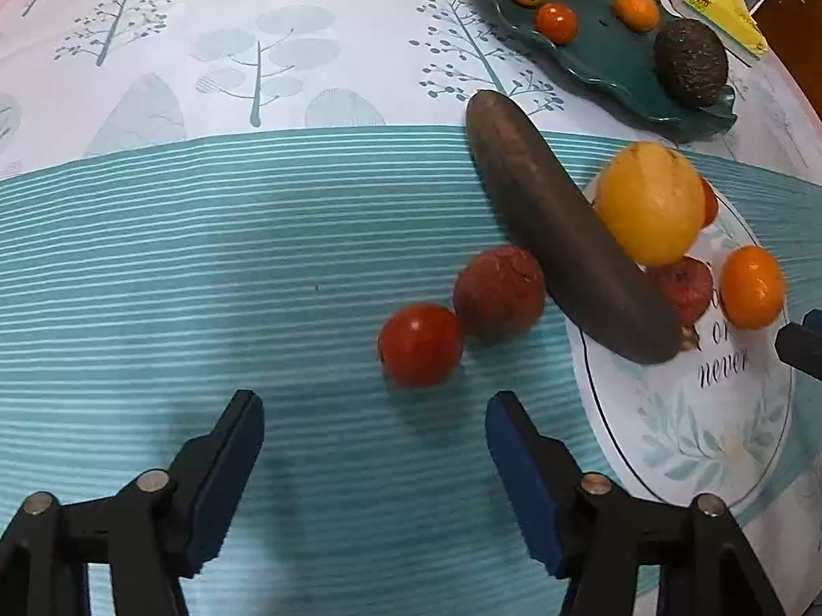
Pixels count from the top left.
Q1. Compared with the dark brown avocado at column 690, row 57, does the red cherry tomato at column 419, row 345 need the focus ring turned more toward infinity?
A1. no

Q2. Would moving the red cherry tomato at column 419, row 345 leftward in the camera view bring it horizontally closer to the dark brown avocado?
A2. no

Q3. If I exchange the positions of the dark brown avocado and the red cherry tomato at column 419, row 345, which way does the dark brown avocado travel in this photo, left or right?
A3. left

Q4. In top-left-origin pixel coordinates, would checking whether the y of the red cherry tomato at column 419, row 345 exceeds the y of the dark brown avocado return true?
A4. yes

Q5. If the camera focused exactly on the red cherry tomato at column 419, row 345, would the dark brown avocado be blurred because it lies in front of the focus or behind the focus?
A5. behind the focus

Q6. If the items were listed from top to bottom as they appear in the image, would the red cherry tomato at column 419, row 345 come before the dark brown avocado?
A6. no

